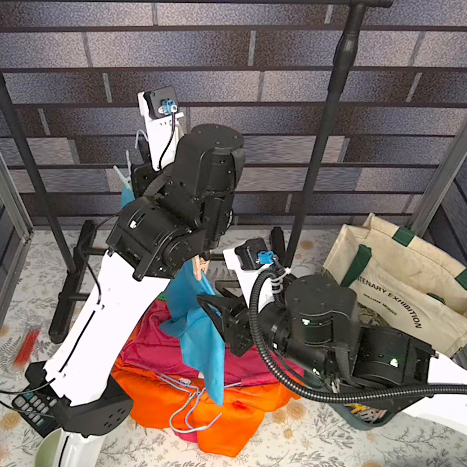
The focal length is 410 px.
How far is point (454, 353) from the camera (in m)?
0.817
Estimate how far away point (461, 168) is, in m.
1.068
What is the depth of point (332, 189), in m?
1.175
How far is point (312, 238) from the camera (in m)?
1.222
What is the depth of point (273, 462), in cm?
82.0
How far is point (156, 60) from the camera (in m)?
0.899
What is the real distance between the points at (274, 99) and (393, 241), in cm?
43.9
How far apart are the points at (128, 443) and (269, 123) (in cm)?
81.4
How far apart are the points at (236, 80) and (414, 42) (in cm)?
38.5
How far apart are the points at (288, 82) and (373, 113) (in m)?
0.234
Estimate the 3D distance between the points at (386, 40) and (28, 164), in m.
0.793
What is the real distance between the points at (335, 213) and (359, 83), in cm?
40.4
